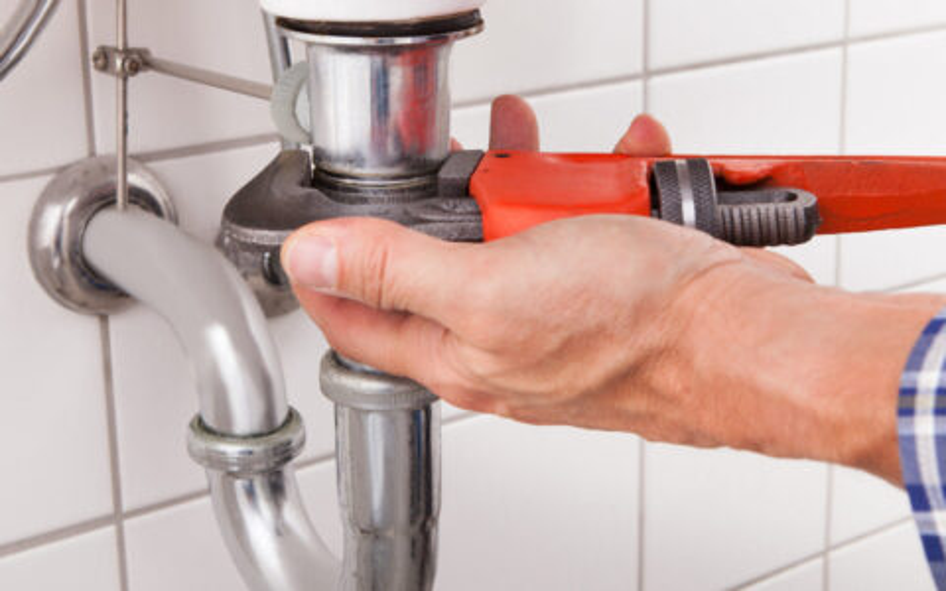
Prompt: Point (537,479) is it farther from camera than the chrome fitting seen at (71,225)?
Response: Yes.

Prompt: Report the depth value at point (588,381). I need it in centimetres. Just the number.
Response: 78.2

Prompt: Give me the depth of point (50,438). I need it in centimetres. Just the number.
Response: 91.8

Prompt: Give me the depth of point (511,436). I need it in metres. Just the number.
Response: 1.094

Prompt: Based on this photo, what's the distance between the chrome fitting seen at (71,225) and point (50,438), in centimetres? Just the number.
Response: 10.3

